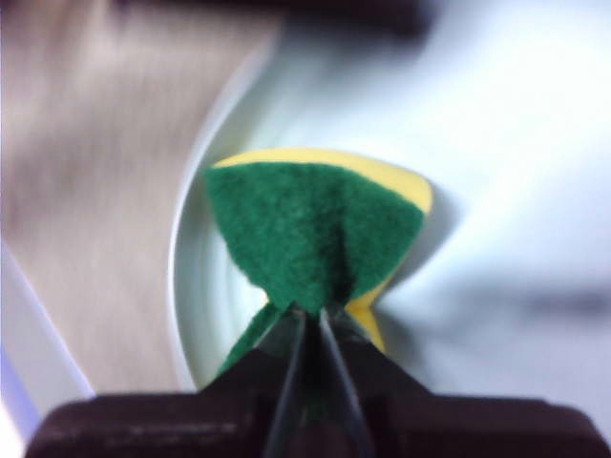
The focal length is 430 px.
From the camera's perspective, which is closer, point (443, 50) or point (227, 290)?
point (443, 50)

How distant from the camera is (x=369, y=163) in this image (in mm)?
182

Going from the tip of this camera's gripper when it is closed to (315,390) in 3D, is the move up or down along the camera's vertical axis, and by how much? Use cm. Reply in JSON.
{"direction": "down", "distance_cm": 1.8}

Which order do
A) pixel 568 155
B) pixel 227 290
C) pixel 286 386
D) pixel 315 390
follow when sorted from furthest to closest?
1. pixel 227 290
2. pixel 568 155
3. pixel 315 390
4. pixel 286 386

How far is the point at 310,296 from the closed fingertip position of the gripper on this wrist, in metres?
0.009

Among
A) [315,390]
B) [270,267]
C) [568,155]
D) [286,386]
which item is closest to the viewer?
[286,386]

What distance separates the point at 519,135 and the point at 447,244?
5.5 centimetres

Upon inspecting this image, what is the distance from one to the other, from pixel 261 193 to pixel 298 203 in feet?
0.058

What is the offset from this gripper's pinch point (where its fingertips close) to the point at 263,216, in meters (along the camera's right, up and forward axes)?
(-0.018, 0.030, 0.025)

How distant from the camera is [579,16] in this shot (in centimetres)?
16.5

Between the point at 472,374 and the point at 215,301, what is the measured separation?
127mm

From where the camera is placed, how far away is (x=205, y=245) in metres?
0.226

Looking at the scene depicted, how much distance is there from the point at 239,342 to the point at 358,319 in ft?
0.188

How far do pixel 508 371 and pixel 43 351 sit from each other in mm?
266

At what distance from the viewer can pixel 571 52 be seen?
0.169 meters

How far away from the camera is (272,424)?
0.236 feet

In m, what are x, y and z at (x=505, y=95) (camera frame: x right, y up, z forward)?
(0.081, 0.056, 0.182)

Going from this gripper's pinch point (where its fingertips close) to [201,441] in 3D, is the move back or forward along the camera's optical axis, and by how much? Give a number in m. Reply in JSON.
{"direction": "back", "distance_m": 0.080}

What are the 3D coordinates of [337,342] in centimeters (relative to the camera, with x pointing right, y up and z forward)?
(0.6, -2.7, 10.1)

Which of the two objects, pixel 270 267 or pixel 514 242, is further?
pixel 514 242

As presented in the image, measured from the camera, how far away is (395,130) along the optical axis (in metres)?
0.198

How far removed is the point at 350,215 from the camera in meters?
0.157

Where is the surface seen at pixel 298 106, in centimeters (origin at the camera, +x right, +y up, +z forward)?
(-0.7, 5.9, 20.8)

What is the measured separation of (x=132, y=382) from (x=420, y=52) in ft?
0.764

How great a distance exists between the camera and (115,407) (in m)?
0.056

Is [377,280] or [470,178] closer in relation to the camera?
[377,280]

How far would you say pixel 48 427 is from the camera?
2.11 inches
